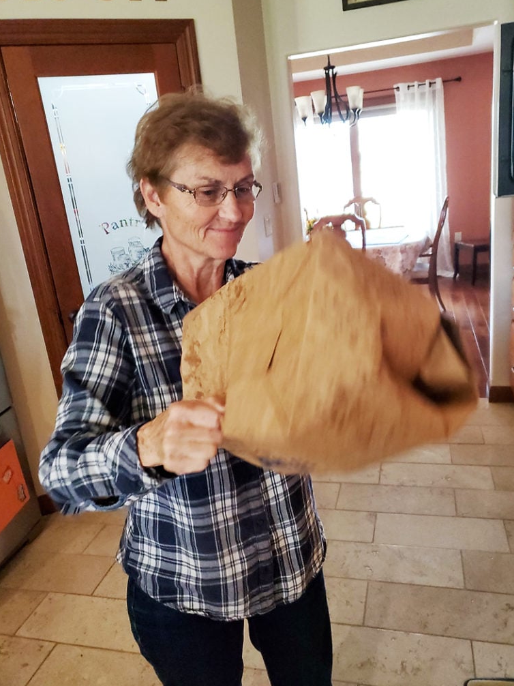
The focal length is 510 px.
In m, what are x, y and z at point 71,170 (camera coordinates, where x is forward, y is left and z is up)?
(2.09, 0.76, 0.71)

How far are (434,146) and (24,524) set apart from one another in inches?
227

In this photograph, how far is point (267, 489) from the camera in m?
0.82

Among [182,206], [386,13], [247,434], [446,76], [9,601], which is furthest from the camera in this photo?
[446,76]

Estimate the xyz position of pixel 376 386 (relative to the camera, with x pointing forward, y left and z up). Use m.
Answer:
(0.36, -0.09, -0.03)

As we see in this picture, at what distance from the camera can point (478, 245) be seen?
569cm

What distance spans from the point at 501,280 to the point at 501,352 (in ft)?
1.33

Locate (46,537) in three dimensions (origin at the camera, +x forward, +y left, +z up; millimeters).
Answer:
(2237, 929, -854)

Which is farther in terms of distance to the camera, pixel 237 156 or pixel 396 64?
pixel 396 64

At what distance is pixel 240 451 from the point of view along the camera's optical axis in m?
0.47

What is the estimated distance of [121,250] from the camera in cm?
221

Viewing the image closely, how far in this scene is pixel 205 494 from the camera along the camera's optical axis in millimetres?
770

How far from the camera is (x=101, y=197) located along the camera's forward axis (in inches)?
84.3

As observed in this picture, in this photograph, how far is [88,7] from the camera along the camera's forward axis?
198 cm

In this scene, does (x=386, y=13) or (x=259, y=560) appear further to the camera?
(x=386, y=13)

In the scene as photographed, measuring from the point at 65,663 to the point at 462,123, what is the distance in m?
6.31

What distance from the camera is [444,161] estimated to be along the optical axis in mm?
5965

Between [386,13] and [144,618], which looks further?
[386,13]

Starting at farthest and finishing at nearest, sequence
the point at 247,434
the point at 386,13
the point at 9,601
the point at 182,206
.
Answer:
the point at 386,13 → the point at 9,601 → the point at 182,206 → the point at 247,434

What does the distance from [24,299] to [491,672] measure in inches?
82.4

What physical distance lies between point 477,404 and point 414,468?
2.16 m

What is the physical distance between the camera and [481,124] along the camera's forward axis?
5807mm

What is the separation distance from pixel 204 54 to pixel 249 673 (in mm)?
2317
